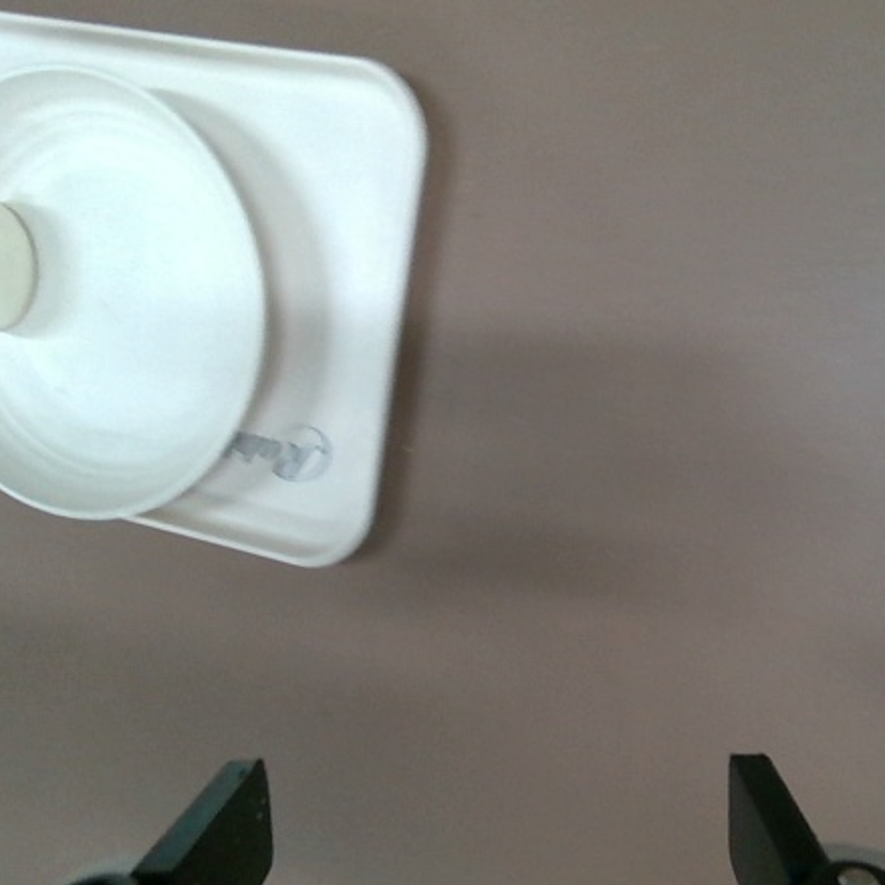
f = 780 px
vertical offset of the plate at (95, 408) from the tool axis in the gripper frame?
7.3 cm up
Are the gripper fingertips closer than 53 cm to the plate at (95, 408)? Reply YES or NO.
YES
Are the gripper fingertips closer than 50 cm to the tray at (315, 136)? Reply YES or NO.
YES
